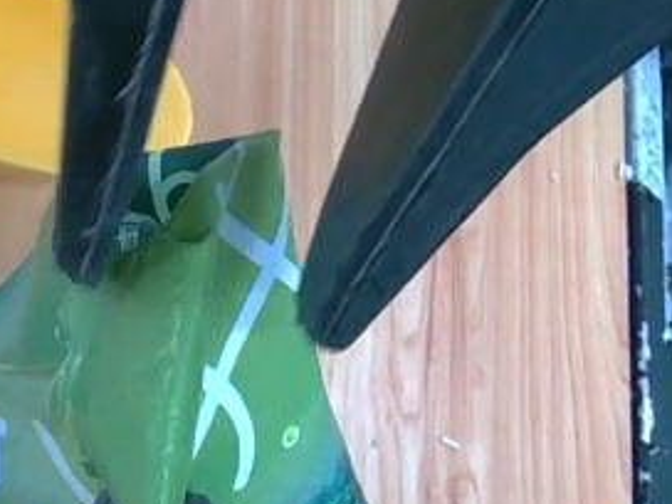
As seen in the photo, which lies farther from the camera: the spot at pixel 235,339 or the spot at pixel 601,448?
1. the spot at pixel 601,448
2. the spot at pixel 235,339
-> 1.
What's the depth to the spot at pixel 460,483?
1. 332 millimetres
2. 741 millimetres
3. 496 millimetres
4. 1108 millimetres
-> 1.
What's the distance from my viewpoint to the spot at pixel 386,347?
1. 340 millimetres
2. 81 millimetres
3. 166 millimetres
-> 1.
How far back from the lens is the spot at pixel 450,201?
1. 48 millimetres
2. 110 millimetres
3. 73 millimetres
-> 2.
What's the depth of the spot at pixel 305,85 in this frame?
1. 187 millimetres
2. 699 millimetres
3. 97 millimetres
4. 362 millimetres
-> 4.
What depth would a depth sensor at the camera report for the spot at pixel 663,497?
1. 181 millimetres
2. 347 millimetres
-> 2.
